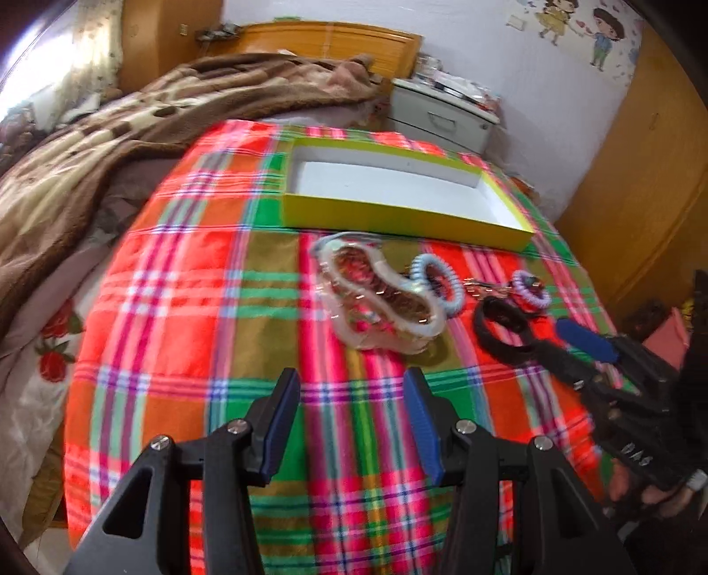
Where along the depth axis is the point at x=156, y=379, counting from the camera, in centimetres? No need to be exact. 13
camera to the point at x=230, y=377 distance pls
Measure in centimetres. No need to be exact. 14
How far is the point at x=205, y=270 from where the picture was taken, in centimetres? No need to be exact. 18
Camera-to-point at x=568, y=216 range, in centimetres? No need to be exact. 106
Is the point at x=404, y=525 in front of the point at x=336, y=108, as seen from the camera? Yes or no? Yes
